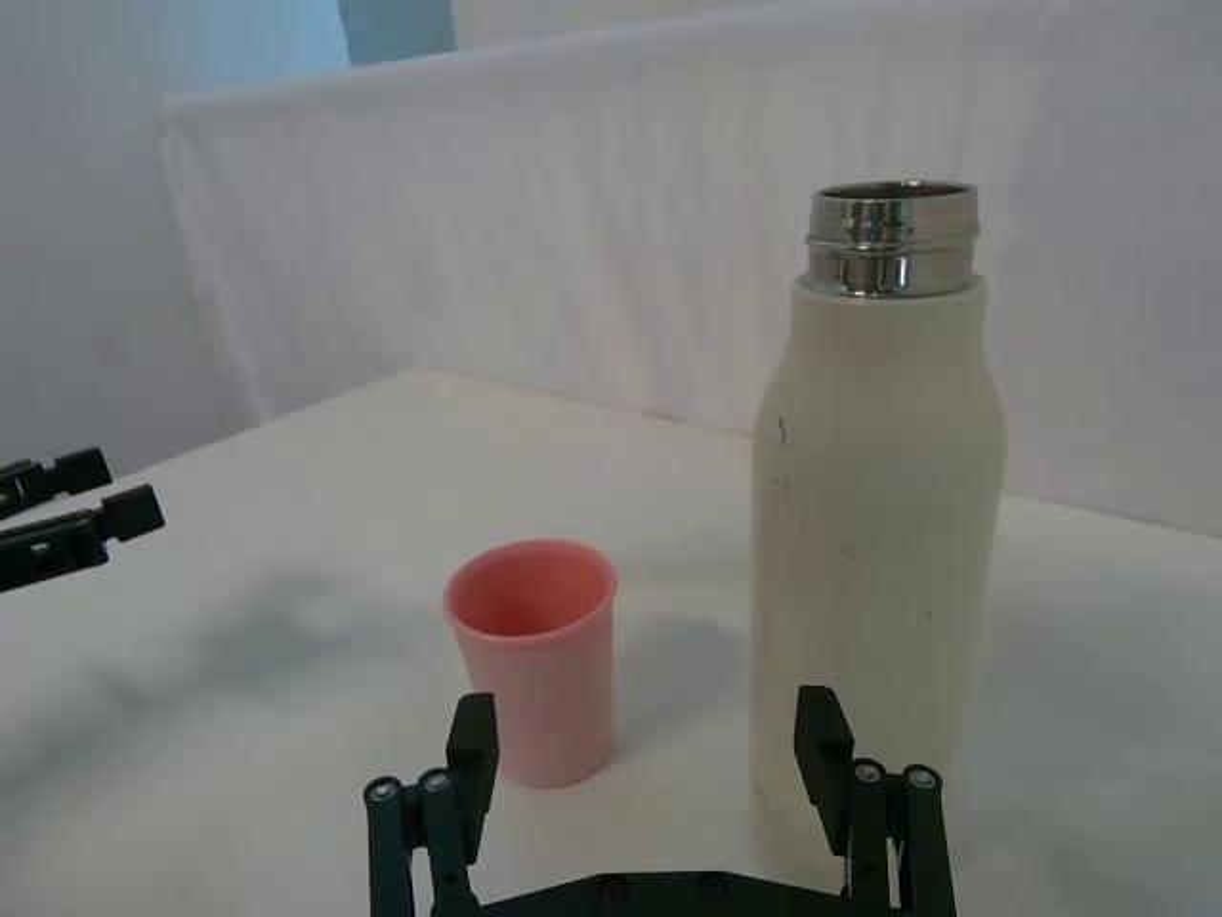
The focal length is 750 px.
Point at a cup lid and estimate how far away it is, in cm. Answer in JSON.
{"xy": [533, 652], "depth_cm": 26.5}
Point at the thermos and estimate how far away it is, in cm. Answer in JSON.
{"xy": [875, 554], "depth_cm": 19.8}
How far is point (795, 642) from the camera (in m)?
0.225
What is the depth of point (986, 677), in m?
0.344
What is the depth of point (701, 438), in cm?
61.2
